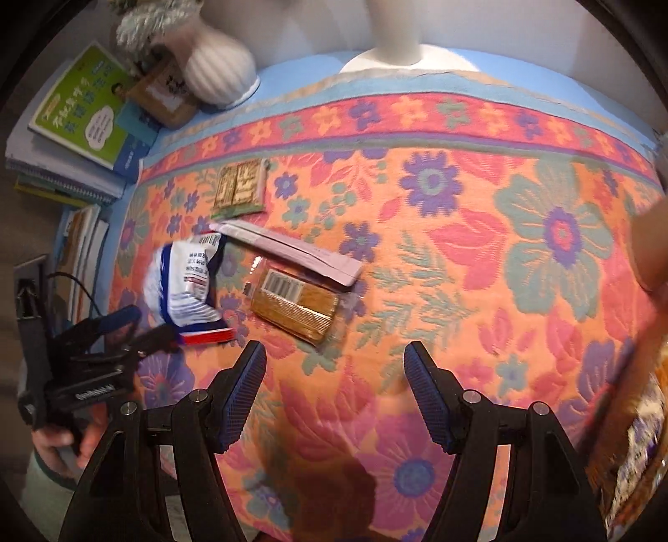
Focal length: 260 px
Find the white ribbed vase. Give the pixel, then the depth in cm.
Answer:
column 219, row 72, 21 centimetres
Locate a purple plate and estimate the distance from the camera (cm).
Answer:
Not found
Give a pixel on a gold cracker pack, and its distance along the optical axis in cm.
Answer:
column 240, row 185, 21 centimetres
Point to the flat pale packet, then give the depth in cm.
Answer:
column 292, row 249, 19 centimetres
How far away does the brown box @ column 163, row 94 sit from the point where this was shot? Use cm. A rough figure will do.
Answer:
25 centimetres
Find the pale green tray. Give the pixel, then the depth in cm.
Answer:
No pale green tray visible
